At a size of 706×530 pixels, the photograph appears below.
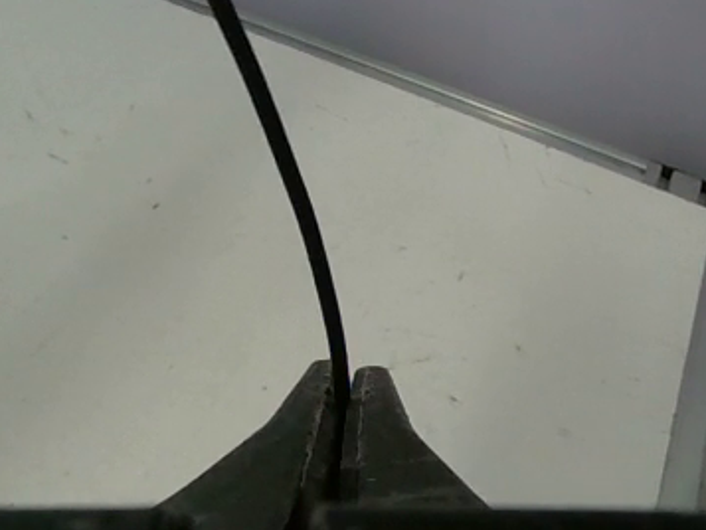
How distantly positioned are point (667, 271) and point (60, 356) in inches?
13.42

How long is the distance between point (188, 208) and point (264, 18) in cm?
25.6

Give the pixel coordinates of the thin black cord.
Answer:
[267, 113]

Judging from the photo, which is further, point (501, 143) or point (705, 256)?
point (501, 143)

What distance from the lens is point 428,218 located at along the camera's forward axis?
0.46m

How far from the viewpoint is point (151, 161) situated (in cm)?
46.5

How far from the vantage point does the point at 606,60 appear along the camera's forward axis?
1.793ft

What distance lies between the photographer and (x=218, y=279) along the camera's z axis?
40.8 centimetres

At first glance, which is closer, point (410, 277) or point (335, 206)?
point (410, 277)

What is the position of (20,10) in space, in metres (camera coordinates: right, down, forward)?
(-0.232, -0.178, 0.555)

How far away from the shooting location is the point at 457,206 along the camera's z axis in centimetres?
47.5

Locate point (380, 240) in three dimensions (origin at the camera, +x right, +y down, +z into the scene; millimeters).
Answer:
(16, -14, 445)

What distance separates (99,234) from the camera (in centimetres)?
42.0

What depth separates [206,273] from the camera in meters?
0.41

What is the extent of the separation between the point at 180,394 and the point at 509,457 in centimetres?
15.5

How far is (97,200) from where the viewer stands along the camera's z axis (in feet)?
1.43

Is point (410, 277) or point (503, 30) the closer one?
point (410, 277)

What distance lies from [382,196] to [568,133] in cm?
18.8
